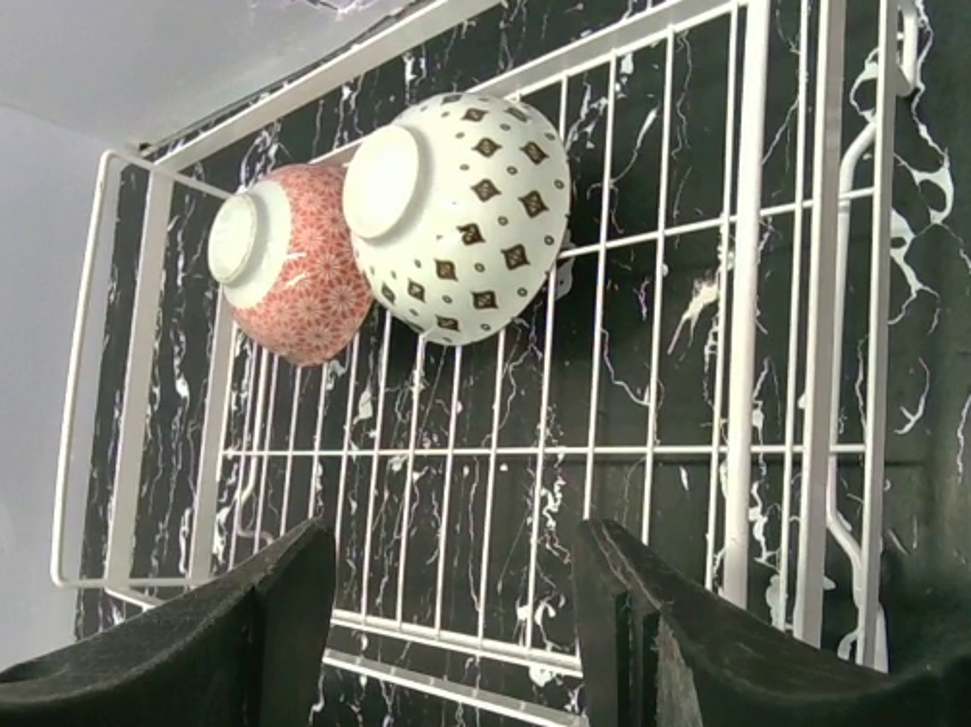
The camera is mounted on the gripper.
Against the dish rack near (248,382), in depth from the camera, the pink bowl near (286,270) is closer.
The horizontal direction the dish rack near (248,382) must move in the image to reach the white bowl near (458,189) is right.
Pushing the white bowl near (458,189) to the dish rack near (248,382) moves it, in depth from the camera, farther
